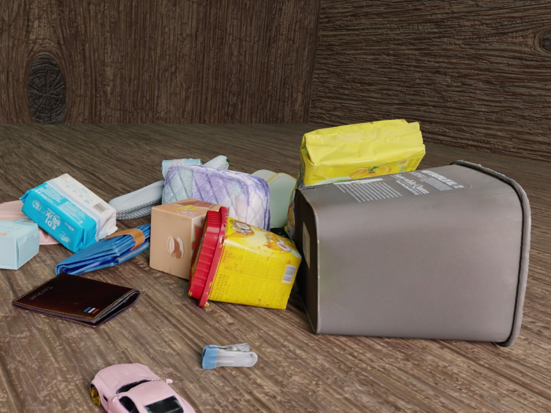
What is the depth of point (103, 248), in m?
0.735
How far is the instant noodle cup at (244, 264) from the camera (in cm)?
67.9
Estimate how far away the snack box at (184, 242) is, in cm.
78.0
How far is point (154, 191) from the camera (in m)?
0.955
